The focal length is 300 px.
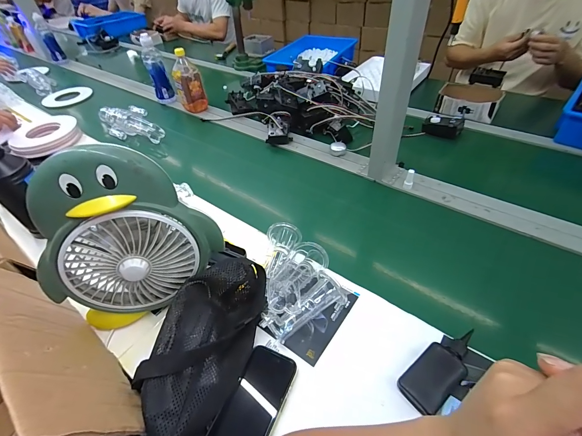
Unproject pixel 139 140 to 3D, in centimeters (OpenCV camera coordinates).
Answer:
(-52.5, -26.8, 103.2)

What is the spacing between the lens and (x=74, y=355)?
0.384 meters

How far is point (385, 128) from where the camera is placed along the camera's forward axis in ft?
2.188

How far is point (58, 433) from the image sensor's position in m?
0.262

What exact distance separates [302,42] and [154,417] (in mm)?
1503

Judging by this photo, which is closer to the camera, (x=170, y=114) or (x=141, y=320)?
(x=141, y=320)

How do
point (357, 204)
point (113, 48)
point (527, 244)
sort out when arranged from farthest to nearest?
point (113, 48)
point (357, 204)
point (527, 244)

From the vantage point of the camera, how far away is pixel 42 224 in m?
0.382

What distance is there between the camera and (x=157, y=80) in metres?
1.122

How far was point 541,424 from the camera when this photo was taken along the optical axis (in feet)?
0.419

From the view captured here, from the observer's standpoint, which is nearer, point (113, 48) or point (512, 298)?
point (512, 298)

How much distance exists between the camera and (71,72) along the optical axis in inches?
62.83

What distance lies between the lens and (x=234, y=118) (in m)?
1.041

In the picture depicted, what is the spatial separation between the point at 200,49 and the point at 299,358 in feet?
6.664

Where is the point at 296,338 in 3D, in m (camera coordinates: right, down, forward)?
(0.009, 0.193, 0.476)

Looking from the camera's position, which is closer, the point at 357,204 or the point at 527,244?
the point at 527,244

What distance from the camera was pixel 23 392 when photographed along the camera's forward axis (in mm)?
274

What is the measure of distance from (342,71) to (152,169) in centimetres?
99.8

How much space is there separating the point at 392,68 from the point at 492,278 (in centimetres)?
44.2

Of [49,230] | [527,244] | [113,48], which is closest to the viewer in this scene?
[49,230]

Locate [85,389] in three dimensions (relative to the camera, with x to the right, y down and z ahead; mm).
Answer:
(-234, 195, 338)

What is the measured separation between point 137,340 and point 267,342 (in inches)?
8.59

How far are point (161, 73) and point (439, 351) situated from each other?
122.3cm
